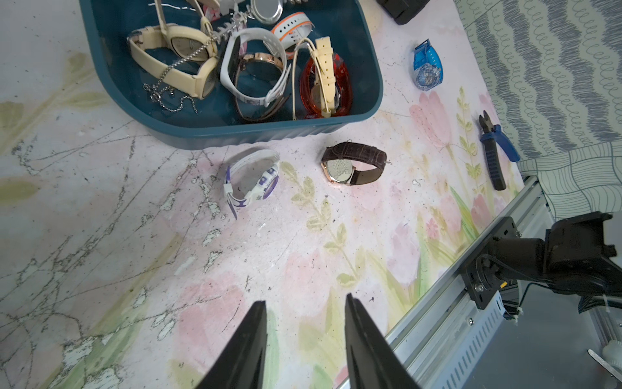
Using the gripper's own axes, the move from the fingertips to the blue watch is 20 cm right, 10 cm up and 34 cm forward.
